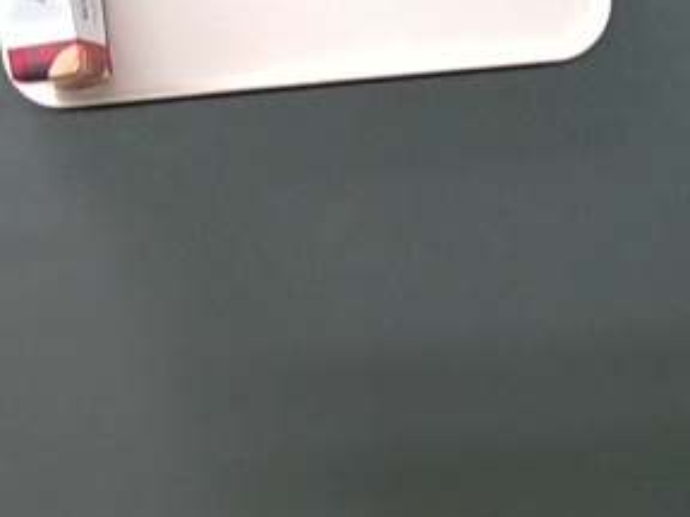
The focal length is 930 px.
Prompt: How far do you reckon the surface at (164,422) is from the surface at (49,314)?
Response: 105mm.

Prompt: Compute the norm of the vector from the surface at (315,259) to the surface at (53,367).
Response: 188mm.

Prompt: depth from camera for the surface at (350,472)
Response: 637mm.

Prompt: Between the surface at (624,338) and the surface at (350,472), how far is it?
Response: 202mm.

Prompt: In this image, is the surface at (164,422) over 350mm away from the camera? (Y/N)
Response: Y.

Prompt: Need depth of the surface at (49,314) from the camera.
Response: 596mm.

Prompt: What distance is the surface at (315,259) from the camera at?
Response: 609mm.

